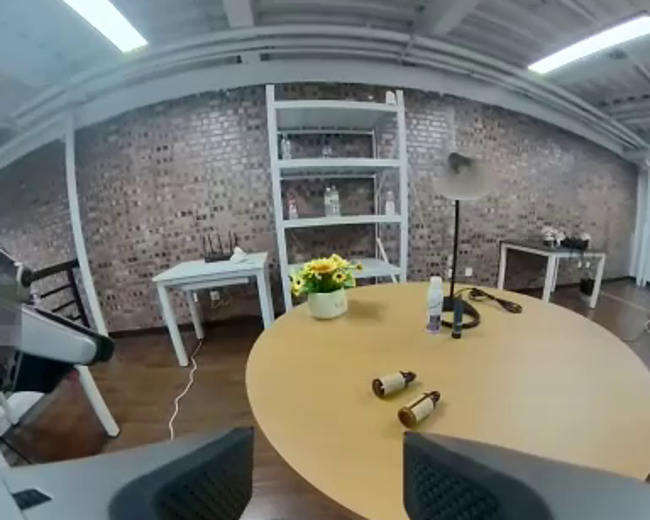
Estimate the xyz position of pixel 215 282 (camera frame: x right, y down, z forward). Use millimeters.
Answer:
(-803, 145, 1799)

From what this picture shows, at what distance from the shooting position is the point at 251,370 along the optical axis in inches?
19.55

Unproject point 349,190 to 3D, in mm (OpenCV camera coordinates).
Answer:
(239, -692, 2534)

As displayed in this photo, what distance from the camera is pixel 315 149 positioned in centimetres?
243.4

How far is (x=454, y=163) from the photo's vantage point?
576 mm

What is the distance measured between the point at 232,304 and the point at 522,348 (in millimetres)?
2534

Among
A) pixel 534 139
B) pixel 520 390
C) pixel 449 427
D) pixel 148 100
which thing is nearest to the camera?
pixel 449 427

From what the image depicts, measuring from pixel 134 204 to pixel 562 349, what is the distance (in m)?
3.22

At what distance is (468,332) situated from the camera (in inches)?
22.96

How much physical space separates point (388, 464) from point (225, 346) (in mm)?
2198

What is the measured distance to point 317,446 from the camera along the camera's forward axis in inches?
11.45

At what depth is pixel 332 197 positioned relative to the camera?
6.612 ft

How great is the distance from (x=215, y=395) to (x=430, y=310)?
153.0cm

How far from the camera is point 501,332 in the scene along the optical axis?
563 millimetres

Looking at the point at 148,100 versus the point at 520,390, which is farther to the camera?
the point at 148,100

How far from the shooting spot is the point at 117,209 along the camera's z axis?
2283mm

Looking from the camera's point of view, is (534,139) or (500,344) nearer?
(500,344)
